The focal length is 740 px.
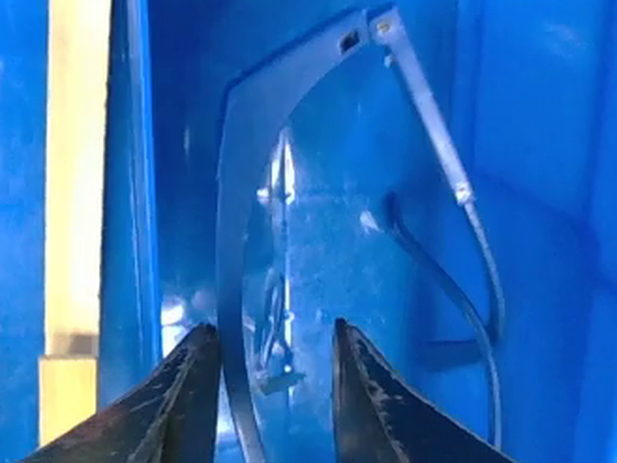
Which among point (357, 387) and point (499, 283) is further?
point (499, 283)

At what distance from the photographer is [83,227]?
0.167 metres

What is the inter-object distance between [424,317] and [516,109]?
0.067m

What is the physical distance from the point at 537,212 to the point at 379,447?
0.094m

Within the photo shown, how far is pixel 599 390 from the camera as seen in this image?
0.147 metres

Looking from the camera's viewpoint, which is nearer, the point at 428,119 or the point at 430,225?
the point at 428,119

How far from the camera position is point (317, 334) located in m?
0.201

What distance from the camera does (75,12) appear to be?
0.154 metres

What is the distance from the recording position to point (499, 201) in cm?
17.9

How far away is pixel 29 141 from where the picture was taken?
0.549 feet

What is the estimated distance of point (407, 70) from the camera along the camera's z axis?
0.561 ft

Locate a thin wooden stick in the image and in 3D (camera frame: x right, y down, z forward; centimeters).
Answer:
(79,160), at (-5.1, -1.6, 16.2)

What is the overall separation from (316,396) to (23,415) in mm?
78

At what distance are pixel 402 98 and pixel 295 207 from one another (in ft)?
0.128

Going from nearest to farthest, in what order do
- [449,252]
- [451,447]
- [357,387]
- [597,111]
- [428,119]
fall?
[451,447] < [357,387] < [597,111] < [428,119] < [449,252]

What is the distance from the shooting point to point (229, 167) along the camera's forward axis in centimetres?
15.1

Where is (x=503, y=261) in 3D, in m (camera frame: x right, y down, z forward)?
(0.048, 0.007, 0.180)

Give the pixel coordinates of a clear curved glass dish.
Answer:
(237, 216)

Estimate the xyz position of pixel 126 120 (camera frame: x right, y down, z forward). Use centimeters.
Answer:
(-4.2, -2.5, 16.8)
